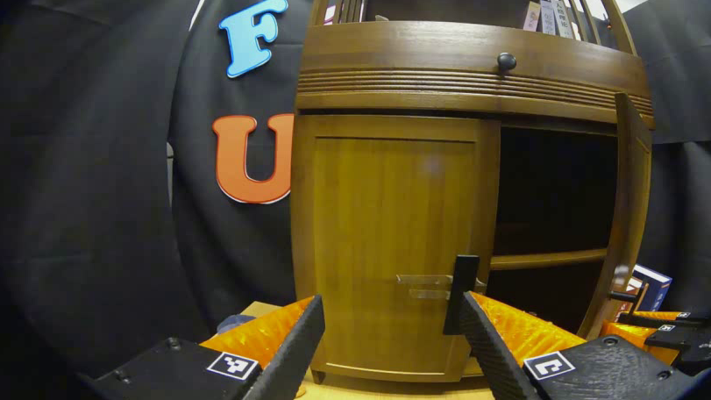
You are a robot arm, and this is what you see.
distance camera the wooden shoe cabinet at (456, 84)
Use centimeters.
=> 30.0 cm or so.
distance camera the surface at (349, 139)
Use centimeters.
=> 33.8 cm or so.
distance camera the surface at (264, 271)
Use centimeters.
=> 80.5 cm or so.
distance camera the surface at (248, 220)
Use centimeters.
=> 77.6 cm or so.
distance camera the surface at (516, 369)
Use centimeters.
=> 6.3 cm or so.
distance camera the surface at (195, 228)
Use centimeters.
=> 79.0 cm or so.
